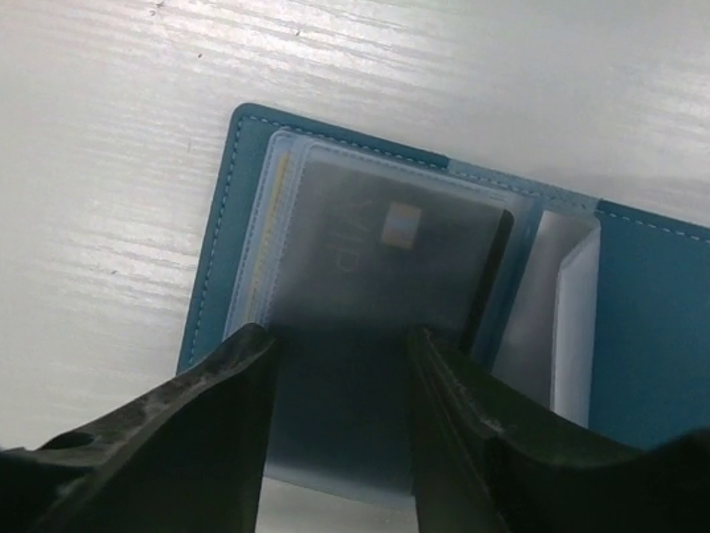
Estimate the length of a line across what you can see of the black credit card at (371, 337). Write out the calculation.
Actual span ≈ 8.7 cm
Endpoints: (337, 478), (410, 183)
Apparent span = √((410 − 337)² + (478 − 183)²) = 304 px
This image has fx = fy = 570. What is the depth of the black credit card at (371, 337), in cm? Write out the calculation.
Depth = focal length × actual span / apparent span = 570 × 8.7 / 304 = 16.3 cm
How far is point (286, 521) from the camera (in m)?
0.181
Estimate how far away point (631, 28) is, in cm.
14.7
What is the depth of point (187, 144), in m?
0.154
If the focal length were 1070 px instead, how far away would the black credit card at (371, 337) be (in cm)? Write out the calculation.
Depth = focal length × actual span / apparent span = 1070 × 8.7 / 304 = 30.6 cm
